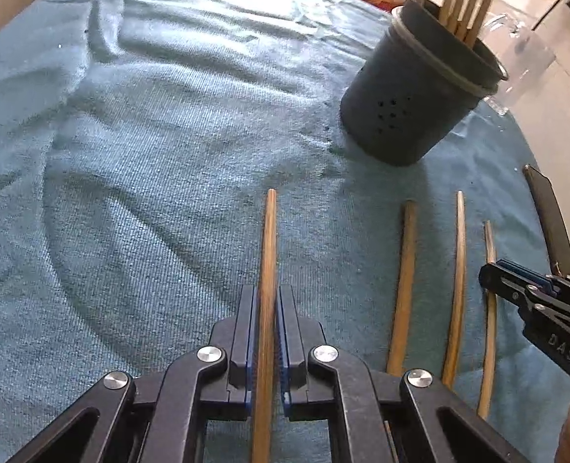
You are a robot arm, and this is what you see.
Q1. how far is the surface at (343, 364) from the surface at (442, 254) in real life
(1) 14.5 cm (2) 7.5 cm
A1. (1)

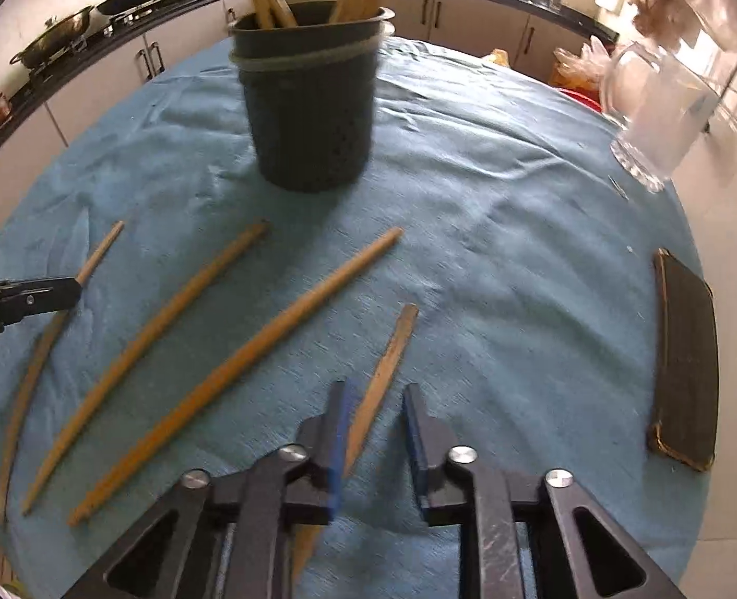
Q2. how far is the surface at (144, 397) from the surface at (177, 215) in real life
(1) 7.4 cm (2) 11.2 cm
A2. (2)

